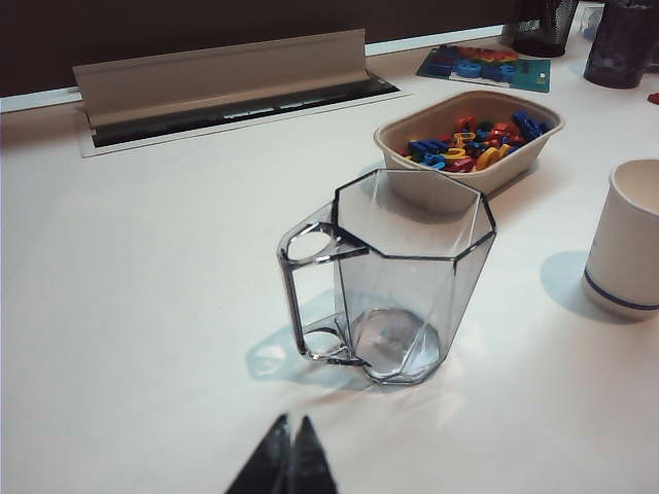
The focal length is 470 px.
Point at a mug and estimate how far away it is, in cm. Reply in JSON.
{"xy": [410, 234], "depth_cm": 27.1}
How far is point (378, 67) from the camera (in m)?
0.69
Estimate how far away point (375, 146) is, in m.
0.50
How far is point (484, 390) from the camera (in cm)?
26.9
